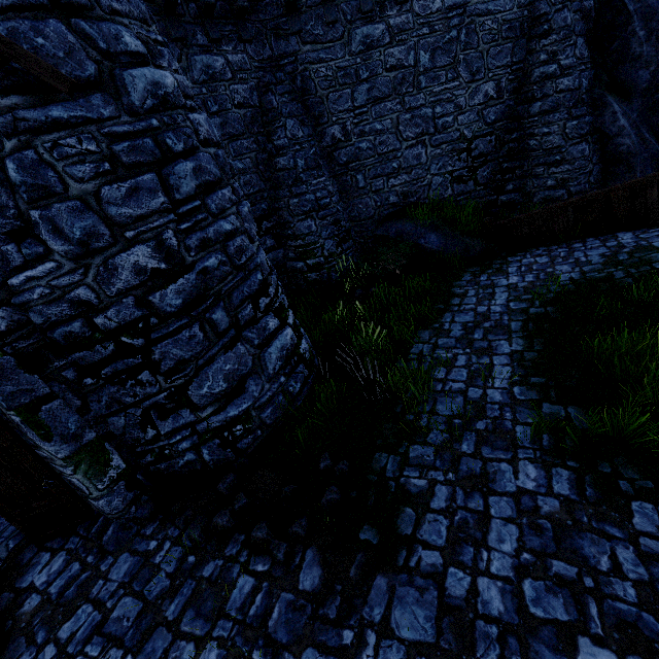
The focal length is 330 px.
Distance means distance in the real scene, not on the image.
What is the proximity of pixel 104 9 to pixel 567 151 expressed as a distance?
11765 mm

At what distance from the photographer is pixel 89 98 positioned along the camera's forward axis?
362cm

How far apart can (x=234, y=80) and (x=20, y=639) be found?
11186 millimetres

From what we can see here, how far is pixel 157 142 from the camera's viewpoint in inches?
166

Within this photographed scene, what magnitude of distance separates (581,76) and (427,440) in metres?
11.7

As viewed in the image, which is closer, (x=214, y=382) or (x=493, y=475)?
(x=493, y=475)

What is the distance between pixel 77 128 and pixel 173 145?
40.1 inches

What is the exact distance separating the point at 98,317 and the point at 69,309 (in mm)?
291

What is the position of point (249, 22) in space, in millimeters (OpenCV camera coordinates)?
(-2108, -8118, 8703)

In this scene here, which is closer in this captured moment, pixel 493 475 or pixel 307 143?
pixel 493 475

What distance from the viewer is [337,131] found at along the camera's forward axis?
10328mm

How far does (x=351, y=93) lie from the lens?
32.5ft

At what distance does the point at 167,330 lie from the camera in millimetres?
4391

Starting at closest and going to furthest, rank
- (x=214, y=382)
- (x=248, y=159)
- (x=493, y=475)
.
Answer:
(x=493, y=475) < (x=214, y=382) < (x=248, y=159)

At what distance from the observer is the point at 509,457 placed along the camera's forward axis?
415cm

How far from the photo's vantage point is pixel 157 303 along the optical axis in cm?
422

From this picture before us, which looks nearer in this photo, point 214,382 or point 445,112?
point 214,382

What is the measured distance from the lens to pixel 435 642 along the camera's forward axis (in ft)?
9.16

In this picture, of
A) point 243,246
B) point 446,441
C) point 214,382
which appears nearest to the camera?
point 446,441

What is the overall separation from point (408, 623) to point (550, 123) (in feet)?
42.2

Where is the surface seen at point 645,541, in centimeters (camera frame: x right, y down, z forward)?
(299, 201, 312)

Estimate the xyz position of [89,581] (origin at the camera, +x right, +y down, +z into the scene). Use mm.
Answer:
(-2987, 3128, 4094)

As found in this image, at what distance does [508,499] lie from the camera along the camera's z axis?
146 inches
